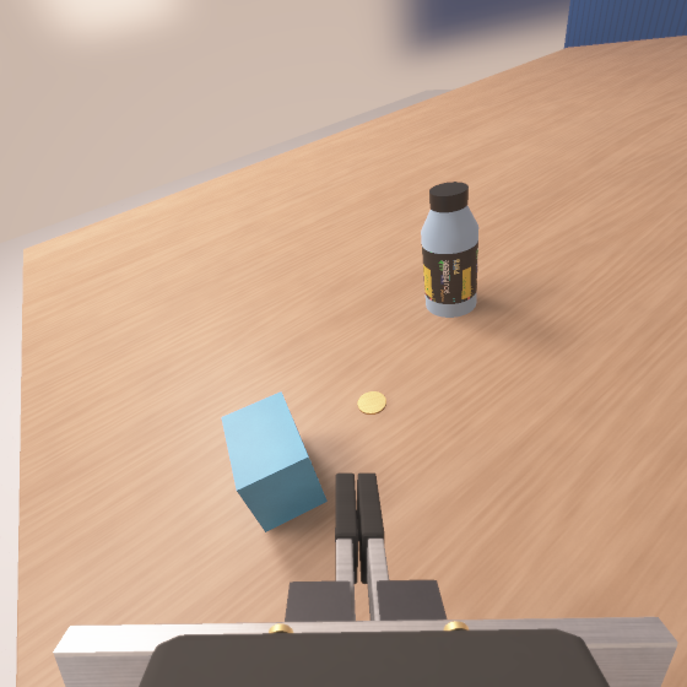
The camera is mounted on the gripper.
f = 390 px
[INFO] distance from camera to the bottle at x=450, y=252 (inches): 12.4
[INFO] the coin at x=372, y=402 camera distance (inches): 11.6
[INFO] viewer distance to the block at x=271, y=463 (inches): 8.4
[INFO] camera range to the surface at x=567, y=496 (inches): 8.5
